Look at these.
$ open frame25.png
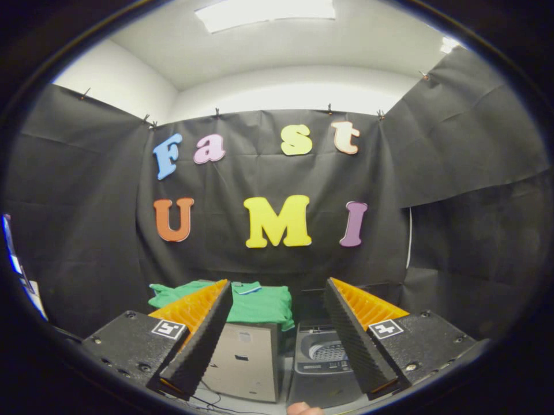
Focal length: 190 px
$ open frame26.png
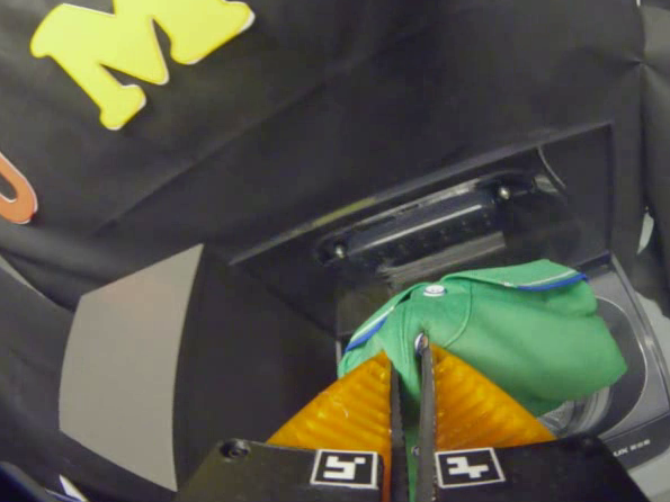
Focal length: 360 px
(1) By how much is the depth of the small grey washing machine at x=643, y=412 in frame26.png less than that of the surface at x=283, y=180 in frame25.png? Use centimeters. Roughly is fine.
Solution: 85
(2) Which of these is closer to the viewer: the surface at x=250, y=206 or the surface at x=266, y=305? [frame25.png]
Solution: surface at x=266, y=305
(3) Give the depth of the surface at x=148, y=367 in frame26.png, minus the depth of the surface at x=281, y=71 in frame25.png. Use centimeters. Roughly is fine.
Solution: -111
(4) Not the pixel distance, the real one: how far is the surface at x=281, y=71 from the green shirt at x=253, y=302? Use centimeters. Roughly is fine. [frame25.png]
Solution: 216
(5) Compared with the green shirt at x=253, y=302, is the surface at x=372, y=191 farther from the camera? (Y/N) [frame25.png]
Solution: Y
